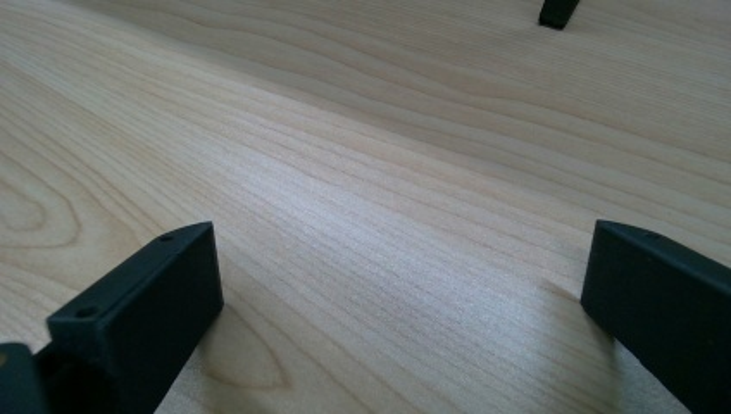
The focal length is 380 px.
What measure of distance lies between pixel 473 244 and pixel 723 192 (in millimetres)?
119

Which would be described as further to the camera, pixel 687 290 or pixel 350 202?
pixel 350 202

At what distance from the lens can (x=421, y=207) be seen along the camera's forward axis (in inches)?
6.18

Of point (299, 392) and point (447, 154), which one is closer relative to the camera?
point (299, 392)

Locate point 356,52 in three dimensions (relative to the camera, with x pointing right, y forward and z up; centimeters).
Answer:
(-0.5, 22.3, 9.3)

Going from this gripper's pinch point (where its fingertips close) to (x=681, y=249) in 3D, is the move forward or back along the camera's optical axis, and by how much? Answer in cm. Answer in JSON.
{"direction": "back", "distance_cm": 3.2}

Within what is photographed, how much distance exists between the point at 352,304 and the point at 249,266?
0.042 meters

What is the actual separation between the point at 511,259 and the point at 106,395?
0.424 feet

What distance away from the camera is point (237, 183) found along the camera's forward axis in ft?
0.538

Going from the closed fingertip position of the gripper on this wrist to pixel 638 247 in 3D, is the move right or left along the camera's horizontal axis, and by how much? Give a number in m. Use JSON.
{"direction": "right", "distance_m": 0.053}

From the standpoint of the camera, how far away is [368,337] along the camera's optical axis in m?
0.126

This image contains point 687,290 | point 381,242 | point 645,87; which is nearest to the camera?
point 687,290

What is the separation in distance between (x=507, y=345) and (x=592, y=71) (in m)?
0.175

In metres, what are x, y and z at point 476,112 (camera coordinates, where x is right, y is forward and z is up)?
(0.058, 0.192, 0.049)

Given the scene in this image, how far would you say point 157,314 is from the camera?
72 millimetres

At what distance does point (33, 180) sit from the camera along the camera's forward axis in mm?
166

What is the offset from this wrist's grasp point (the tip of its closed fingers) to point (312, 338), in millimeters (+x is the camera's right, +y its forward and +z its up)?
(-26, 13, -36)

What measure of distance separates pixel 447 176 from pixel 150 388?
133 mm

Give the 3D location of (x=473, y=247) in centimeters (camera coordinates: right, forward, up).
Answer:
(4.3, 14.6, -1.5)

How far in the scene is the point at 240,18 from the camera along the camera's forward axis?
0.247m

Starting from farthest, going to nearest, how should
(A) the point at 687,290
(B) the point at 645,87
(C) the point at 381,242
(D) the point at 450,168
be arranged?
(B) the point at 645,87 → (D) the point at 450,168 → (C) the point at 381,242 → (A) the point at 687,290

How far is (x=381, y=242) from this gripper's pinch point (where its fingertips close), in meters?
0.035

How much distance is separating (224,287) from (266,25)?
182mm

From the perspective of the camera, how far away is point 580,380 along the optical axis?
0.118 metres

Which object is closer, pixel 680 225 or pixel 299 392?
pixel 299 392

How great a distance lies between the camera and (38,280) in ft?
0.453

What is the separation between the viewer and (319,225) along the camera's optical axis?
152 millimetres
